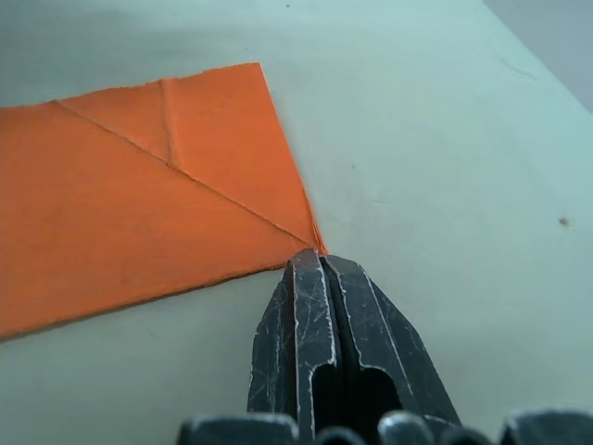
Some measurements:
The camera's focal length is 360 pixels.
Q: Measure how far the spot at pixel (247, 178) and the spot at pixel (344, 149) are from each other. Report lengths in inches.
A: 1.7 in
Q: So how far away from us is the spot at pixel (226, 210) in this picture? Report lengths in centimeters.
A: 11.6 cm
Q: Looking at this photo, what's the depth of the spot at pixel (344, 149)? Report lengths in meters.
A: 0.146 m
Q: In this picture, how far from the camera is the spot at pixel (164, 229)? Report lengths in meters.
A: 0.110 m
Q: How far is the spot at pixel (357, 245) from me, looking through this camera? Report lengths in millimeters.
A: 123 mm
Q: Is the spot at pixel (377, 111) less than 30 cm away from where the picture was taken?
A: yes
